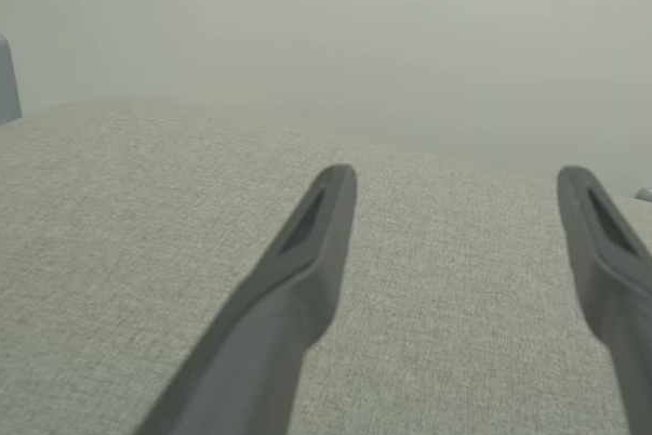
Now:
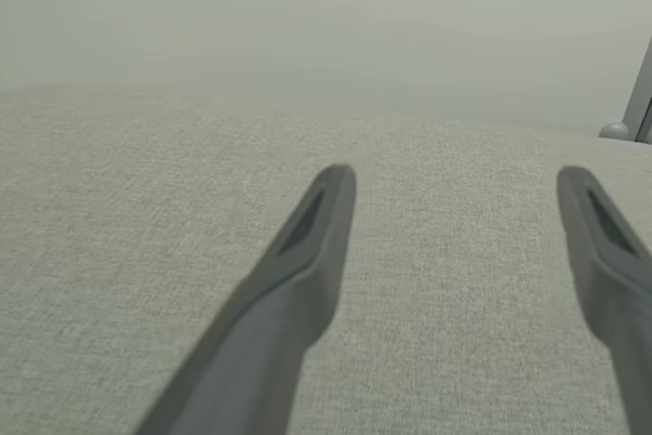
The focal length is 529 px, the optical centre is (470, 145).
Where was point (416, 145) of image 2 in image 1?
[467, 191]
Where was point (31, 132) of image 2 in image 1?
[109, 142]
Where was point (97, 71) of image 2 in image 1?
[157, 89]
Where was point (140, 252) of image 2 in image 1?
[208, 269]
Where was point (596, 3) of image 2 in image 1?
[642, 69]
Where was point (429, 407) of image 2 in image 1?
out of view
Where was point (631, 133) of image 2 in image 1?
out of view
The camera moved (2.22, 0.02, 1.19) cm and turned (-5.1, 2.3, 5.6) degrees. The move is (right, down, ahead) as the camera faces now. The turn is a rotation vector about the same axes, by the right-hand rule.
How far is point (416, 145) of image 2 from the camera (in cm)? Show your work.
In image 1: (467, 191)
Lens distortion: small
With the camera's turn undone = (467, 191) rotated by (5.1, -2.3, -5.6) degrees = (448, 145)
Parallax in x = 448 − 416 = 32 px
Pixels from centre = 448 − 470 = -22 px
Depth = (focal length × move right − pixels from centre × move ahead) / parallax = (529 × 2.22 − (-22) × 1.19) / 32 = (1174.38 − (-26.18)) / 32 = 1200.56 / 32 = 37.5 cm
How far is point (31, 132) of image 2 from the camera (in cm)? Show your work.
In image 1: (109, 142)
Lens distortion: too large to triangulate
Estimated depth ≈ 33.9 cm
